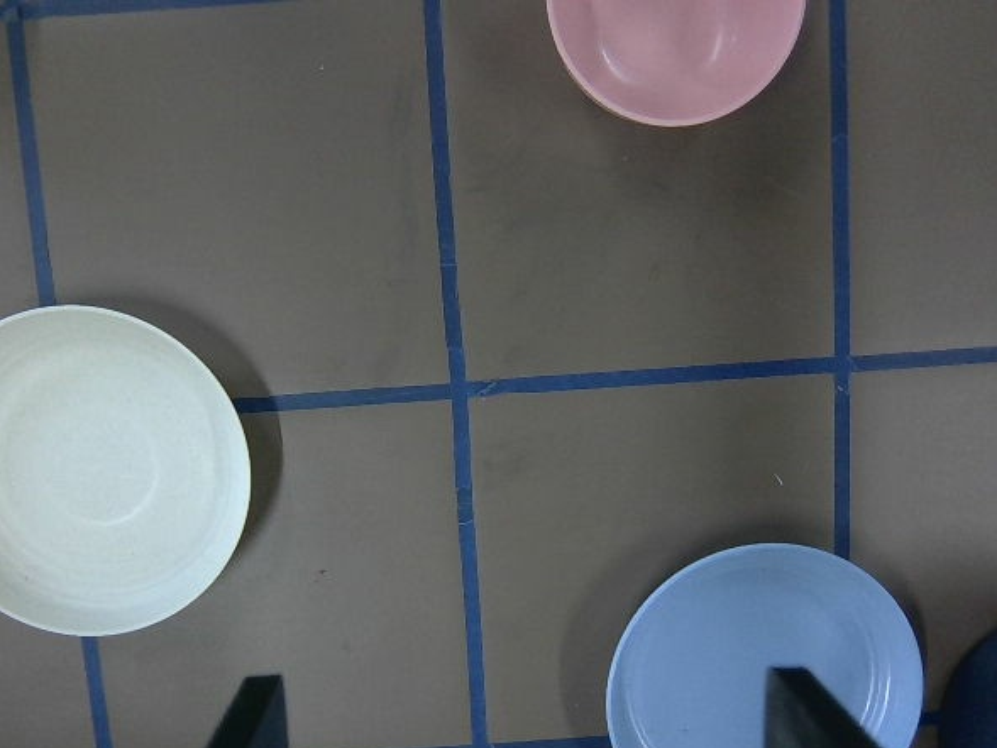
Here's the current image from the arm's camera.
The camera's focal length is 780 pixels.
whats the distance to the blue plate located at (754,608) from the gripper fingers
391 millimeters
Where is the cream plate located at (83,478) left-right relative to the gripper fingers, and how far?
249 millimeters left
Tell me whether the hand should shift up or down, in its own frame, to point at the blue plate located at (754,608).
down
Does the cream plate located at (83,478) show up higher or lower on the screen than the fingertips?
higher
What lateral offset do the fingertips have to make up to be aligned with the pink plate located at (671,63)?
109 millimeters right
